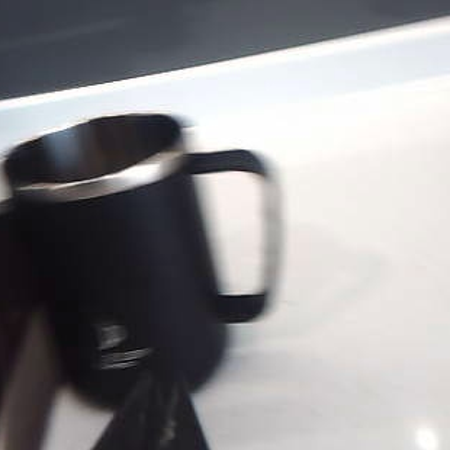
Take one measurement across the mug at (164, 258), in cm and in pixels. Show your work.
Actual span ≈ 12.4 cm
Edge pixels: (117, 115), (204, 380)
Span in pixels = √((204 - 117)² + (380 - 115)²) = 279 px
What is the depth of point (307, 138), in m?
0.557
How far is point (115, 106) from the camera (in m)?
0.616
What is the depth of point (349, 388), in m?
0.277
